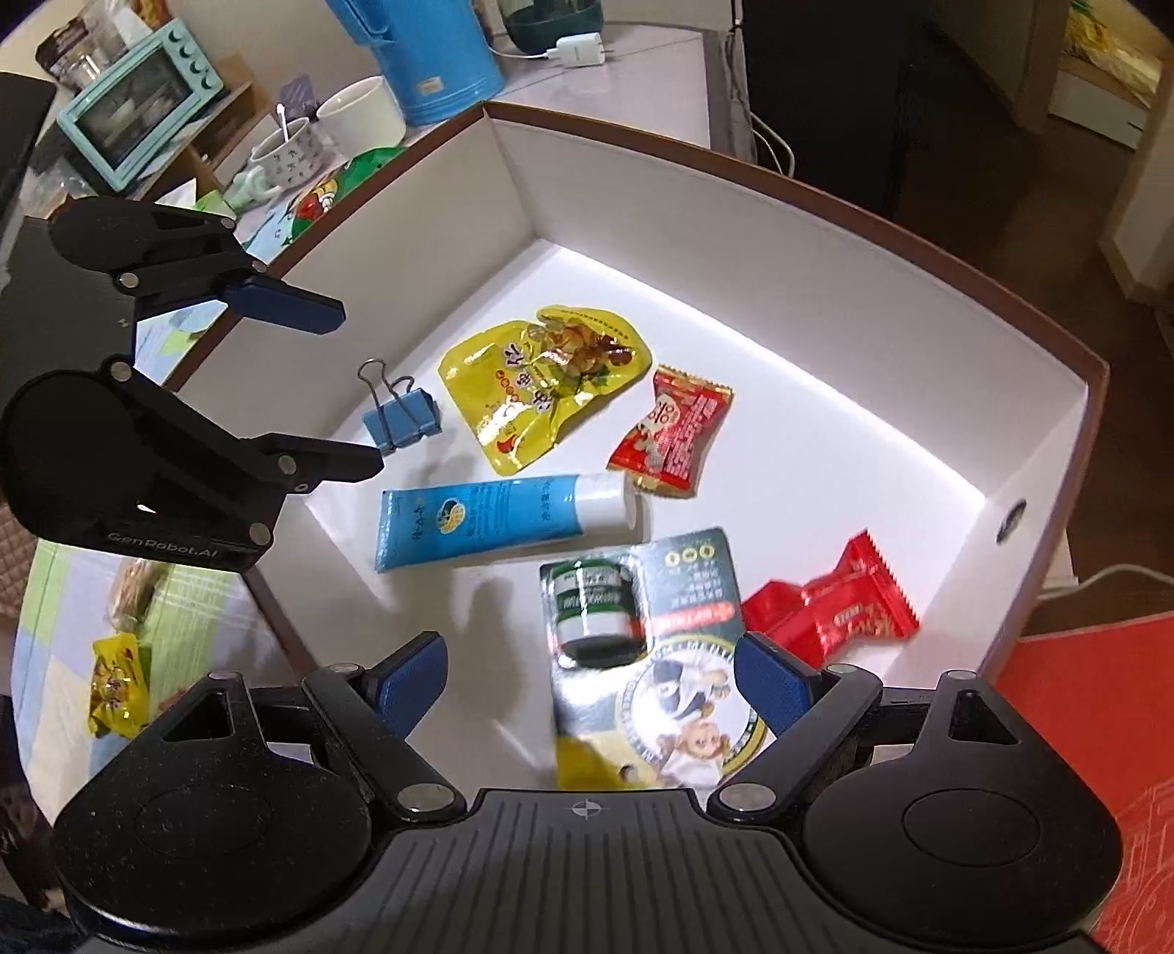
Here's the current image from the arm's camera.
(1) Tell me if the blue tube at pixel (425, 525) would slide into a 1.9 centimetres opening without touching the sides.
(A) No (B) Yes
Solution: (A) No
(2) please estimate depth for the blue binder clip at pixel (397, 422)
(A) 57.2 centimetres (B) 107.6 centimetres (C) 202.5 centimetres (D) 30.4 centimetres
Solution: (D) 30.4 centimetres
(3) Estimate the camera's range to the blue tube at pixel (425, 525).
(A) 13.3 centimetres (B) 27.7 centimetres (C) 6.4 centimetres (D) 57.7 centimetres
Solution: (B) 27.7 centimetres
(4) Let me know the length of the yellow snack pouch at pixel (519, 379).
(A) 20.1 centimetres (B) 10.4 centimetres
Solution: (B) 10.4 centimetres
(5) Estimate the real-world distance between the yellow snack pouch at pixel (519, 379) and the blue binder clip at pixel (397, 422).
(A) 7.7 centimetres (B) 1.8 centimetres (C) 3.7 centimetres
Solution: (A) 7.7 centimetres
